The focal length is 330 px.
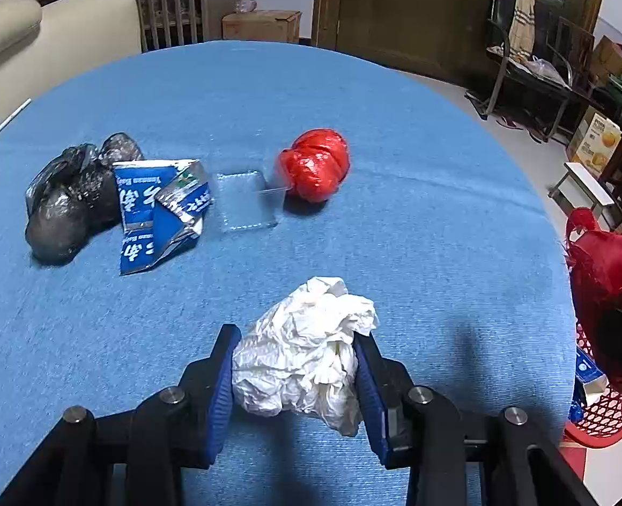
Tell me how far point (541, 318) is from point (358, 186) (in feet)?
0.645

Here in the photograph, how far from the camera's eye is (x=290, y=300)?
0.101 metres

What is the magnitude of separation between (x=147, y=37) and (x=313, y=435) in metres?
2.332

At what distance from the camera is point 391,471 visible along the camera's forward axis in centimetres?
14.6

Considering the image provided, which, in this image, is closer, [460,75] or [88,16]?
[88,16]

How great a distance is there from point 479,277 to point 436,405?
0.627 feet

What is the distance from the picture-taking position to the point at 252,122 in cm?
35.1

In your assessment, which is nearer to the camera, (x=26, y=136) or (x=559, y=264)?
(x=559, y=264)

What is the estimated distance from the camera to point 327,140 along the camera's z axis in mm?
253

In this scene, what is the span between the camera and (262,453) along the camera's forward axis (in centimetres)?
14.9

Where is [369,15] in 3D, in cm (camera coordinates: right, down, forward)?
(46.5, -175.2, 195.2)

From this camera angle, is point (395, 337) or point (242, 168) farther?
point (242, 168)

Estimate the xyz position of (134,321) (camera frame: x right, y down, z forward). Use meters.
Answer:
(-0.113, 0.045, 0.188)

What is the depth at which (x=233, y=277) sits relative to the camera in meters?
0.217

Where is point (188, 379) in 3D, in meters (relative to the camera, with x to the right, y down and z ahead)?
(-0.035, 0.037, 0.086)

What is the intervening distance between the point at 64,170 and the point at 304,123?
10.10 inches

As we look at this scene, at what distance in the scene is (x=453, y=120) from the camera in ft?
1.345

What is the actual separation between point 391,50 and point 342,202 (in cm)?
247.8

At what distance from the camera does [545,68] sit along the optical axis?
1.389 metres

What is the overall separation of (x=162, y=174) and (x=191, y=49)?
0.483m

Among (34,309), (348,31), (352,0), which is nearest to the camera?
(34,309)

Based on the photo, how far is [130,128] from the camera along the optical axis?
33.4cm

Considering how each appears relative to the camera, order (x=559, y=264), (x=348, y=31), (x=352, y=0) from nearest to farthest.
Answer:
(x=559, y=264) → (x=352, y=0) → (x=348, y=31)
